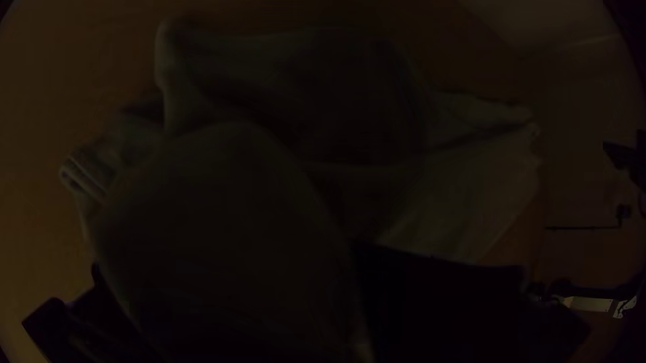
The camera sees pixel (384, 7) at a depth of 15.7 centimetres.
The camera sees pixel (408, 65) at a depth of 13.5 centimetres.
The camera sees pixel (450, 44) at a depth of 19.3 centimetres.
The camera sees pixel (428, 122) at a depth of 14.1 centimetres.
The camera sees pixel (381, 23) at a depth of 15.2 centimetres.
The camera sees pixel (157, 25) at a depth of 9.1 centimetres.
